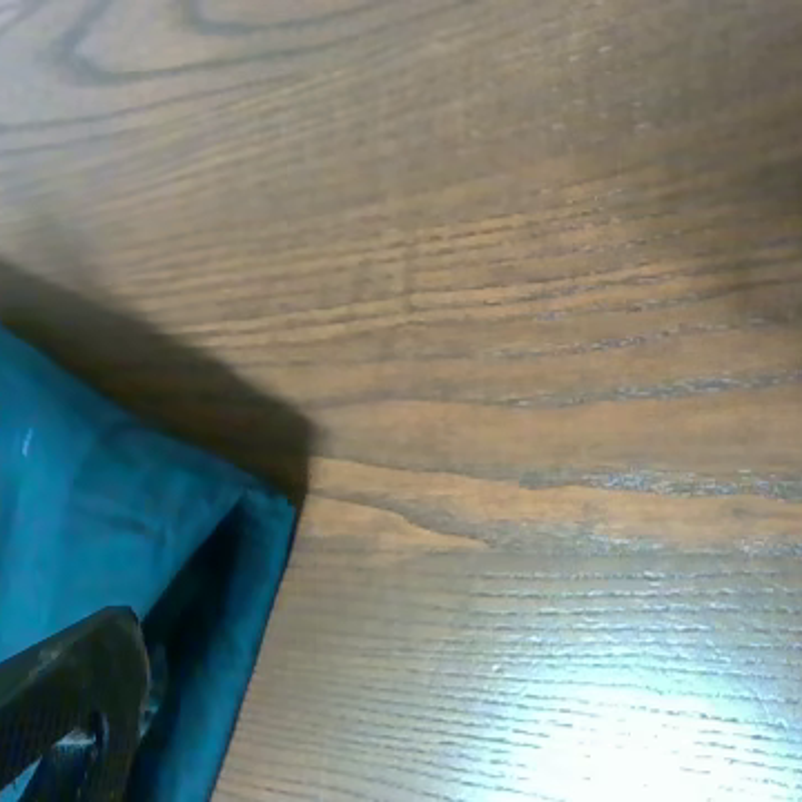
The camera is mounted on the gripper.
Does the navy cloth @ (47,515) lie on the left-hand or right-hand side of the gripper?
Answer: left
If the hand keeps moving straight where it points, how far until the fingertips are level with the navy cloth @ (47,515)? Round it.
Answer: roughly 15 centimeters
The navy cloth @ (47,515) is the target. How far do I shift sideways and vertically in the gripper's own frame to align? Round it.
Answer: left: 16 centimeters, then down: 8 centimeters
